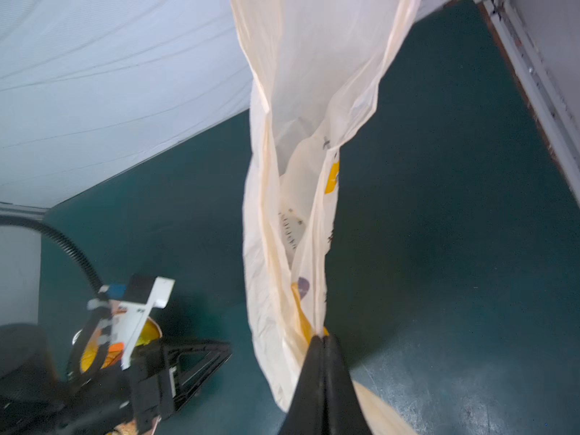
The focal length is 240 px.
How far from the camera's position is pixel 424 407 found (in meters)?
0.30

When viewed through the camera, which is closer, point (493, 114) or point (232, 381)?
point (493, 114)

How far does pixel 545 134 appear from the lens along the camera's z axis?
0.29 metres

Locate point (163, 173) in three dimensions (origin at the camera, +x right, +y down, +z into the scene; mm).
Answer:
(-291, -97, 602)

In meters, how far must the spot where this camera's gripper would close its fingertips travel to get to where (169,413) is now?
0.27

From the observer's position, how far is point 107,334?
11.51 inches

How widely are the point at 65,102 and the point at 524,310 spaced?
76.5 cm

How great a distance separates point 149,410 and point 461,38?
2.016ft

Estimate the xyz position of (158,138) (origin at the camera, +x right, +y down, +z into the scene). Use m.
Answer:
(-0.299, -0.170, 0.594)

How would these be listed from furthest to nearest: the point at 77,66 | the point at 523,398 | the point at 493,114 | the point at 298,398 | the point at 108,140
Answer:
the point at 108,140 → the point at 77,66 → the point at 493,114 → the point at 523,398 → the point at 298,398

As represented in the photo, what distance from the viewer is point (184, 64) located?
43.8 centimetres

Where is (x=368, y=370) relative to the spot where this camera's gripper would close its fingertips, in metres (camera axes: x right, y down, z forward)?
(0.098, 0.154, 0.246)

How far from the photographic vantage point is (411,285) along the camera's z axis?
33.2cm

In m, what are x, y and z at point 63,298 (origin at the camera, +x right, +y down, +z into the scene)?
(-0.573, 0.192, 0.686)

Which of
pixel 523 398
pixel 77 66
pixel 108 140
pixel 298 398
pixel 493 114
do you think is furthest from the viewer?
pixel 108 140

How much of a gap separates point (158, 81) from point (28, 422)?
0.45m

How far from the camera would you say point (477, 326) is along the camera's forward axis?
0.29 metres

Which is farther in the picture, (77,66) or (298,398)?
(77,66)

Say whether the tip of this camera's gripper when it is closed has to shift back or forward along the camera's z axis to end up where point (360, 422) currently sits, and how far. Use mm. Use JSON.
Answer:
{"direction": "back", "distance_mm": 36}

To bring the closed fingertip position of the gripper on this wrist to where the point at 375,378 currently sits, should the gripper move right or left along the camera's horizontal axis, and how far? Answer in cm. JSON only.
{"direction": "right", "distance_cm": 10.7}

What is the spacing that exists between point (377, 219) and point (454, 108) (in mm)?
195

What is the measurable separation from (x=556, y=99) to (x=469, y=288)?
0.26m

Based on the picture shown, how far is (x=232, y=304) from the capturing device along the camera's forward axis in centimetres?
45.8

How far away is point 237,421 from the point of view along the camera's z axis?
41.7 cm

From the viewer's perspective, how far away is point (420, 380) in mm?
309

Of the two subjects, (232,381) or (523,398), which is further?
(232,381)

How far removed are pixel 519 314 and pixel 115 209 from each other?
32.41 inches
